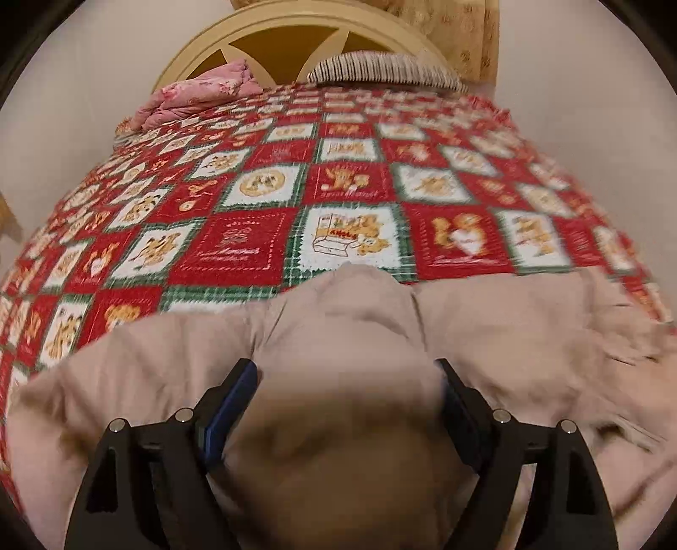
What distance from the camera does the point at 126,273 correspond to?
185mm

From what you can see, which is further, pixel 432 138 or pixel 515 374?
pixel 432 138

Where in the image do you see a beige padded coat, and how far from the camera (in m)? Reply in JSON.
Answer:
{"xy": [529, 339], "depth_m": 0.108}

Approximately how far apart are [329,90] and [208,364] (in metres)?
0.986

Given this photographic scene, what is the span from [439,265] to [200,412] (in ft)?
0.591

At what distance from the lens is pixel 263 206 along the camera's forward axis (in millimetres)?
238

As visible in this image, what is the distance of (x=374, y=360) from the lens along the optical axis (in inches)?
3.85

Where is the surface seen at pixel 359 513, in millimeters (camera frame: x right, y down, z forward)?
(6, 72, 61)

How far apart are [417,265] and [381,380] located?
11.7 cm

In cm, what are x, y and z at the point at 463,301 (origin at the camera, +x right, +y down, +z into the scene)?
(6.7, 0.6, 13.2)

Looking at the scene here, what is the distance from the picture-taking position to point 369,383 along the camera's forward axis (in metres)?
0.091

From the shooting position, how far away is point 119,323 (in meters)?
0.150

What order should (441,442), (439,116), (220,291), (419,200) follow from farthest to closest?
(439,116)
(419,200)
(220,291)
(441,442)

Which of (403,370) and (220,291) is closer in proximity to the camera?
(403,370)

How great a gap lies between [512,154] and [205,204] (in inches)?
20.75

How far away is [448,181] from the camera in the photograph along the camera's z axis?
0.901ft

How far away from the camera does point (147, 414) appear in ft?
0.291

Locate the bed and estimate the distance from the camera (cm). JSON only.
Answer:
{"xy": [237, 250], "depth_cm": 19.9}

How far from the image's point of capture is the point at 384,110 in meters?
0.510
